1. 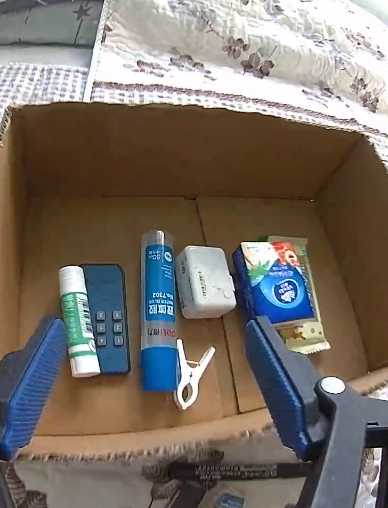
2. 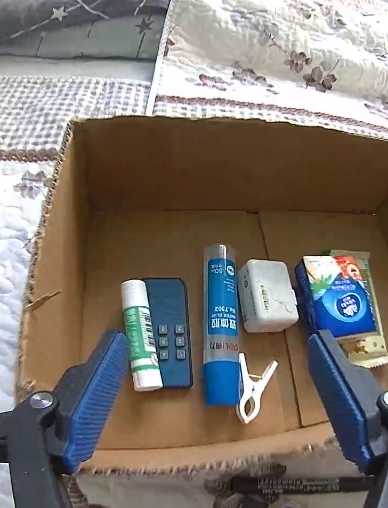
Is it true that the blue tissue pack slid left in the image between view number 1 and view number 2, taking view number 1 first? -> no
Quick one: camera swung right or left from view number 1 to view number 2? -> left
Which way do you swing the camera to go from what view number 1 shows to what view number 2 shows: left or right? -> left
